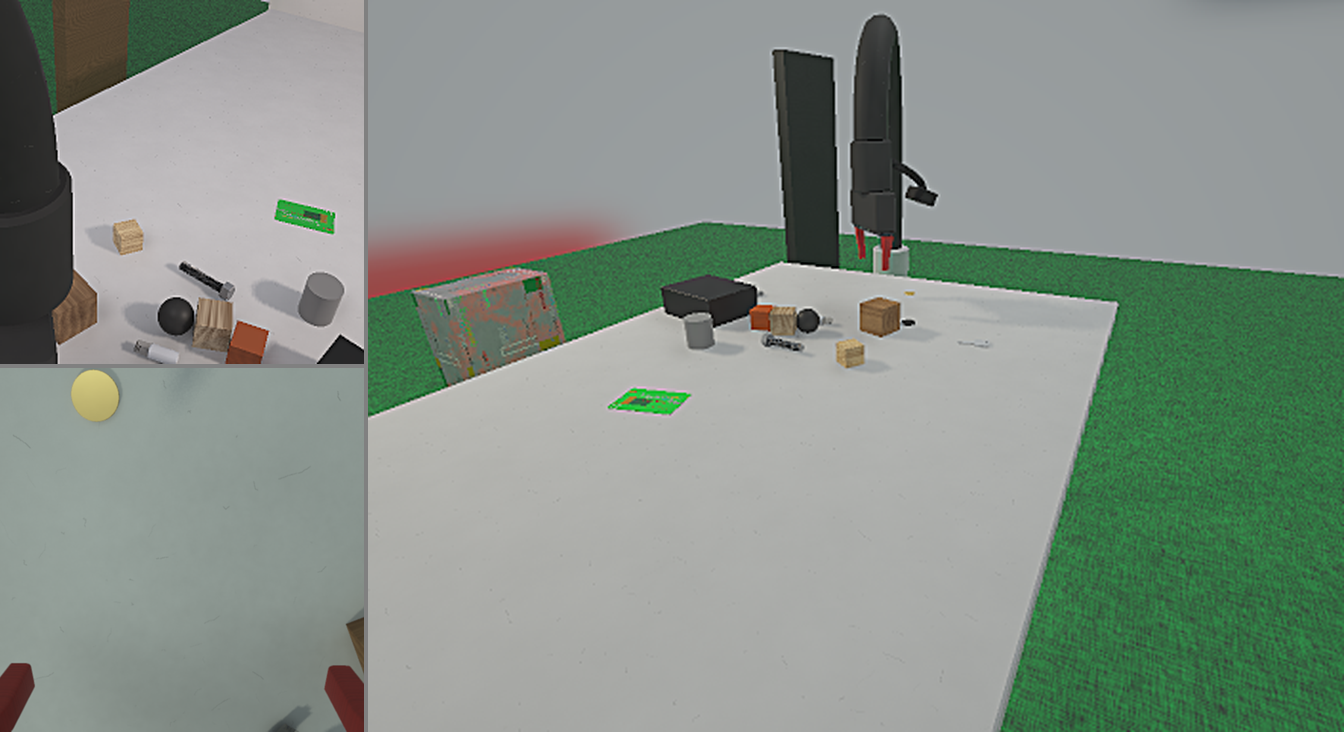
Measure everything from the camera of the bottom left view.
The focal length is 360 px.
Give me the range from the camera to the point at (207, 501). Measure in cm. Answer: about 18.1 cm
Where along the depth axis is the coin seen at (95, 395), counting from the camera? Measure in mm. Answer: about 159 mm
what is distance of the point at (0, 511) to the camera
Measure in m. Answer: about 0.179 m
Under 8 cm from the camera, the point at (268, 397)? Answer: nope
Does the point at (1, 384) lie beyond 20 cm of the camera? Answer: nope
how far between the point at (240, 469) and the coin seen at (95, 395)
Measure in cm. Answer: about 7.5 cm
